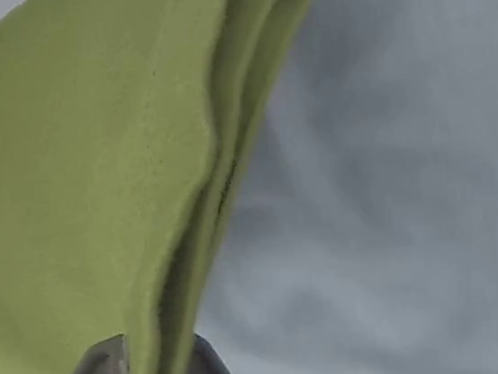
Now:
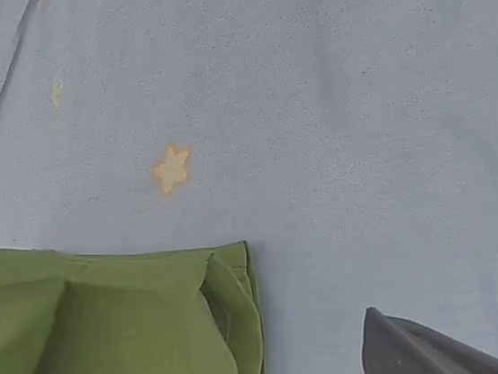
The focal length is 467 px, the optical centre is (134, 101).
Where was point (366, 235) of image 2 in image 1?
[344, 332]
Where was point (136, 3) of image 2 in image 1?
out of view
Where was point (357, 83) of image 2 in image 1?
[326, 108]
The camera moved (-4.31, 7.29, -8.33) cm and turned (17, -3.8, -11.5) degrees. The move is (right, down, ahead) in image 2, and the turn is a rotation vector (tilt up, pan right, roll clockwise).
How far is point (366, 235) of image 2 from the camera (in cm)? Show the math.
Same point in image 1: (344, 332)
Lens distortion: too large to triangulate
Depth by eye ~ 19.2 cm
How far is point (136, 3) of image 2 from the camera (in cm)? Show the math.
Same point in image 1: out of view, so can't triangulate
Depth by eye ~ 44.7 cm
